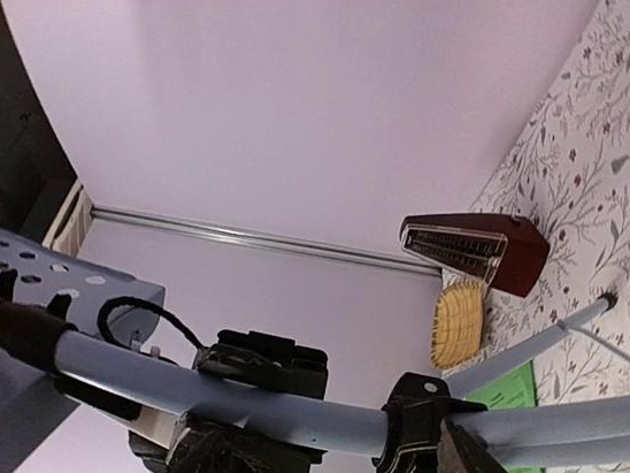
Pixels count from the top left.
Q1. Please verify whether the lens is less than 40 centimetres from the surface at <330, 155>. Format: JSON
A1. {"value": false}

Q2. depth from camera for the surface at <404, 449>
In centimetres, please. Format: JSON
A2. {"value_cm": 11.6}

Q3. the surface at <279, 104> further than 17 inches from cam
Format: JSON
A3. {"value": true}

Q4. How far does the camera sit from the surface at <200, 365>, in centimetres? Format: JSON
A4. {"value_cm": 13.2}

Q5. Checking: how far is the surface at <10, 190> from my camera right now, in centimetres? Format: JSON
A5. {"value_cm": 211.7}

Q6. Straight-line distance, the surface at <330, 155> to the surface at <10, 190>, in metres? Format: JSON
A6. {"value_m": 2.533}

